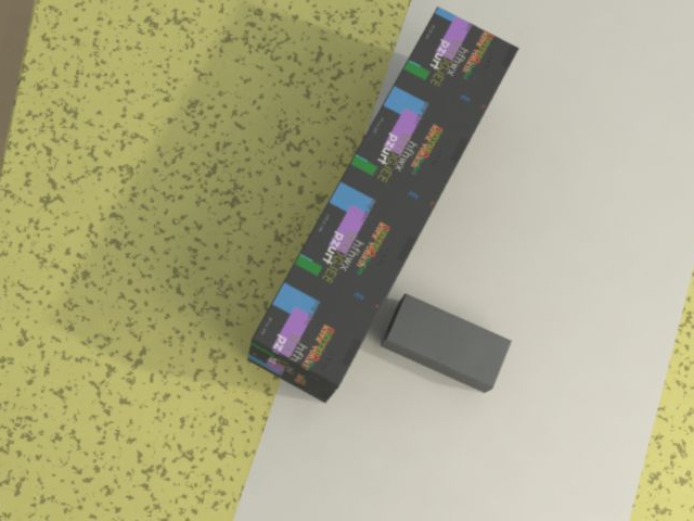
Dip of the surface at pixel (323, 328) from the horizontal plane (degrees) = 0
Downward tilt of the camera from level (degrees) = 74
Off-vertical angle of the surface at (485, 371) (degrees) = 90
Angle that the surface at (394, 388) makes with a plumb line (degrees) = 90
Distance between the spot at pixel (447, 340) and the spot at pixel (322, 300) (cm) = 9.2
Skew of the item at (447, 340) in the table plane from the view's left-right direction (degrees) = 23
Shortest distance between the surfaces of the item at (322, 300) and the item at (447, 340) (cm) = 1.0
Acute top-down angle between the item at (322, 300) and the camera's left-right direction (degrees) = 62
